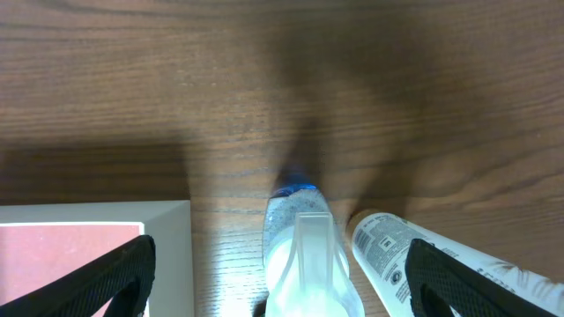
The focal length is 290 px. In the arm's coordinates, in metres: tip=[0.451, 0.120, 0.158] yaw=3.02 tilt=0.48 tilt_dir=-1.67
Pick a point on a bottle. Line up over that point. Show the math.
Bottle: at (381, 232)
Spot straight below the gripper: (279, 256)
Offset right in the picture ≈ 0.071 m
Offset up in the picture ≈ -0.012 m (as if seen from straight overhead; perspective puts the point's pixel above the landing spot)
Picture right, in the arm's axes = (cos(yaw), sin(yaw)) = (cos(3.02), sin(3.02)) = (-0.993, 0.121)
Picture up, in the arm's axes = (-sin(yaw), cos(yaw)) = (-0.121, -0.993)
Move = offset right × picture right + offset up × picture up = 0.071 × (-0.993, 0.121) + (-0.012) × (-0.121, -0.993) = (-0.069, 0.021) m
Target = tip + move = (0.451, 0.120) + (-0.069, 0.021) = (0.382, 0.141) m
Distance to move = √((-0.069)² + 0.021²) = 0.072 m
Lined up before the move (within 0.02 m)? 0.072 ≥ 0.02, so no
